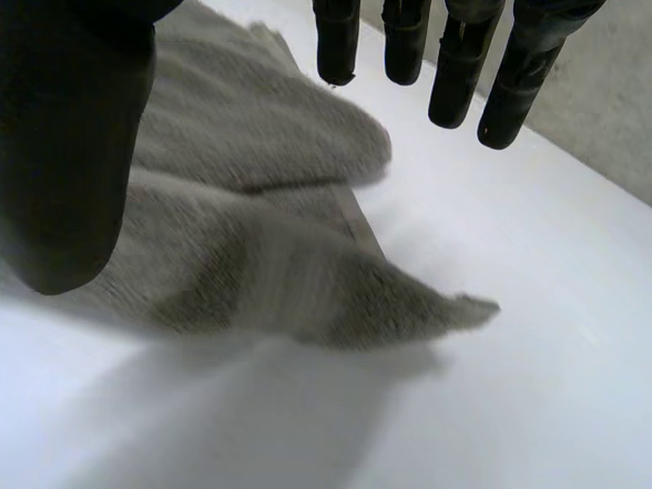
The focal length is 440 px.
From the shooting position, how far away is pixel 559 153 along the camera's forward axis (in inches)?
21.98

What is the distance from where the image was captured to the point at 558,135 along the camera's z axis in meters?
0.572

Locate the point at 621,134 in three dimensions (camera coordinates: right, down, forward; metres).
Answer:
(0.362, -0.135, 0.532)

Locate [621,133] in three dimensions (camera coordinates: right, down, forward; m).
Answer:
(0.361, -0.136, 0.531)

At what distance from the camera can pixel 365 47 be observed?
23.34 inches

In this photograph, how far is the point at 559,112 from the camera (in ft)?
1.841

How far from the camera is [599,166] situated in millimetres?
559

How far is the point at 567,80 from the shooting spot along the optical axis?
0.542 meters

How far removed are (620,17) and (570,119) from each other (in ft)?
0.394

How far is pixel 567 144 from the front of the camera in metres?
0.571

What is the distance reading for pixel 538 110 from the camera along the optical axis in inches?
22.56

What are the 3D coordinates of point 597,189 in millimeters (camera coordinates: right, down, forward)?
(325, -67, 523)

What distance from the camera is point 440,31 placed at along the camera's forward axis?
0.605 meters

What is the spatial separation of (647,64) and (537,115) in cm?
12.4

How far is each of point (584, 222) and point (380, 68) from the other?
308mm
